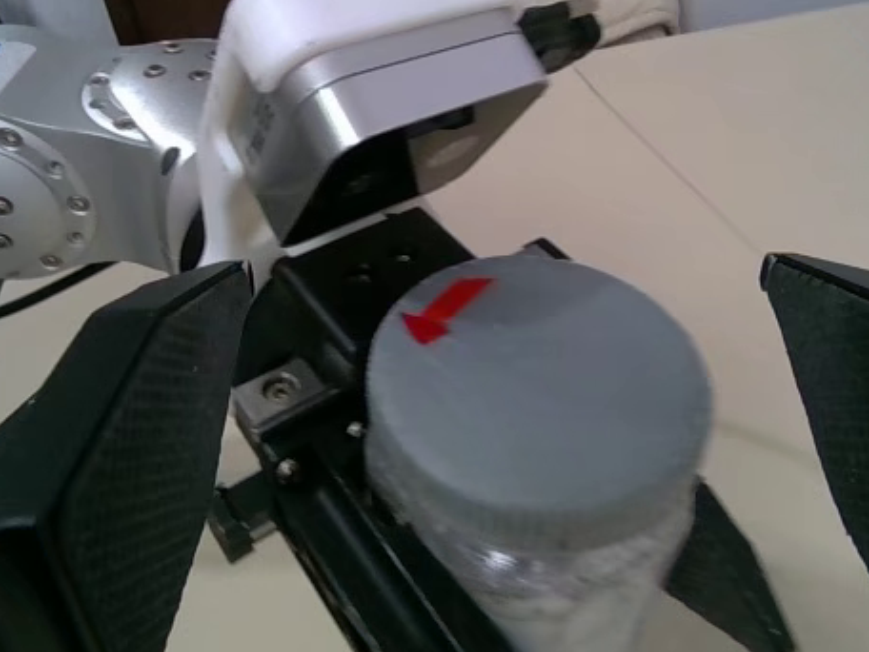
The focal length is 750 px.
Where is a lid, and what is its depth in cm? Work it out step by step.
Position in the image: (542, 405)
Opposite edges: (368, 399), (709, 408)
Apparent span = √((709 − 368)² + (408 − 399)²) = 341 px
Real span ≈ 4.6 cm
Distance = focal length × real span / apparent span = 750 × 4.6 / 341 = 10.1 cm
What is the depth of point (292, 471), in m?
0.133
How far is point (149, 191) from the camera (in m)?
0.187
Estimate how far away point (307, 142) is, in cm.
10.1
